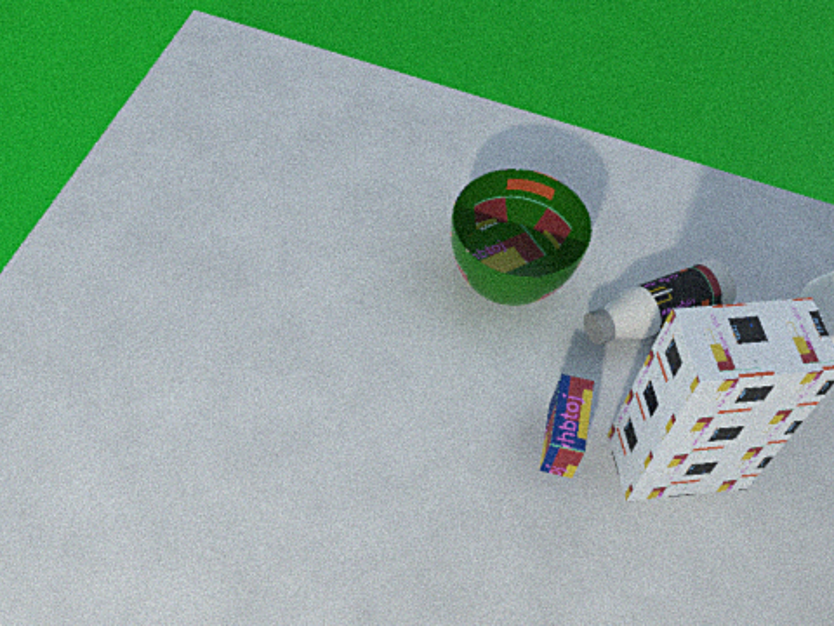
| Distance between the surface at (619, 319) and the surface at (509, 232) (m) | 0.14 m |
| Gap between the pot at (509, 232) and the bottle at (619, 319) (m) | 0.03 m |
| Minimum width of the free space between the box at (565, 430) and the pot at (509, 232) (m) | 0.09 m |
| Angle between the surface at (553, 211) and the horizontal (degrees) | 77° |
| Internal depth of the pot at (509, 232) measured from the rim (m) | 0.06 m |
